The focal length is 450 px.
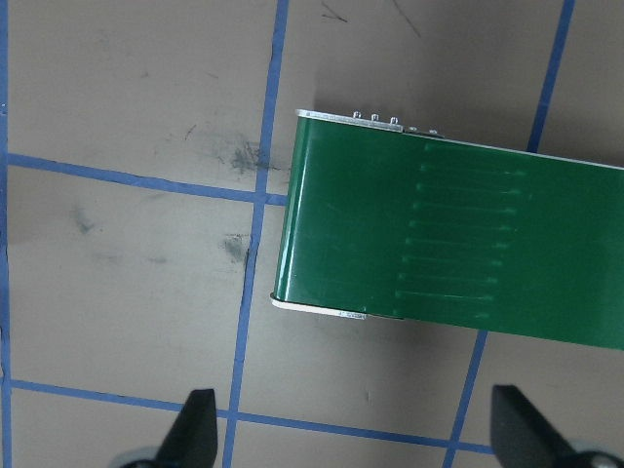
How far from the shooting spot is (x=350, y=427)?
1.592ft

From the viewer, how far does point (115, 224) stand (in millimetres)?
434

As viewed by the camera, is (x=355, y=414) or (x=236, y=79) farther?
(x=355, y=414)

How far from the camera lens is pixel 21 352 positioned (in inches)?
18.41

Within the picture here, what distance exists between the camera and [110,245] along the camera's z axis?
1.441ft

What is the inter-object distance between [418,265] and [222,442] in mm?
300

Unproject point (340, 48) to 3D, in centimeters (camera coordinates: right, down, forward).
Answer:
(2.1, -16.2, 39.5)

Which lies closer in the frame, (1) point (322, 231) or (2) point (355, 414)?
(1) point (322, 231)

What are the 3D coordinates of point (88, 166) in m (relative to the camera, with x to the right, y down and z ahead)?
(-0.213, -0.063, 0.421)

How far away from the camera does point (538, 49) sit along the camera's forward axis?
1.292 feet

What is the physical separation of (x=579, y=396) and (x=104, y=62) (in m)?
0.572

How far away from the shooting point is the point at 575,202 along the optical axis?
356 millimetres

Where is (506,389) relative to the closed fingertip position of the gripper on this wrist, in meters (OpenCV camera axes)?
(0.047, -0.010, -0.022)

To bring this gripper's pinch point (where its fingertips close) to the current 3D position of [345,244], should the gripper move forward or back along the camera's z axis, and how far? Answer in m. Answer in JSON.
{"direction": "forward", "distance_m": 0.203}

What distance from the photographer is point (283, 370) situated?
1.542 feet

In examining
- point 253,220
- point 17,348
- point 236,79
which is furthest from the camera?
point 17,348

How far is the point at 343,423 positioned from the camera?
484 mm

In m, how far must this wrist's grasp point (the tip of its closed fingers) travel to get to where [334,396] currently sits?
0.336

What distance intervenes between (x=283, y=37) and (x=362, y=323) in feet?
0.918

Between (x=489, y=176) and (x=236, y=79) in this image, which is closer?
(x=489, y=176)

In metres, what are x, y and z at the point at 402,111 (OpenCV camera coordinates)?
(0.077, -0.110, 0.407)

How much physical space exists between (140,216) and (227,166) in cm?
9.8

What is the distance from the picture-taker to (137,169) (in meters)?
0.422

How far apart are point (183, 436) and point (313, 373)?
0.368m

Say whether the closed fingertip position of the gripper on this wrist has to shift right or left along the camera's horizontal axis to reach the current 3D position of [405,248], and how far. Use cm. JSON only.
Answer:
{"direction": "right", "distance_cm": 6.0}

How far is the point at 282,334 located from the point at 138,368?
155mm

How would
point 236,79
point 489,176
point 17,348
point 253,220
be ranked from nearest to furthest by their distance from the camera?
point 489,176
point 236,79
point 253,220
point 17,348
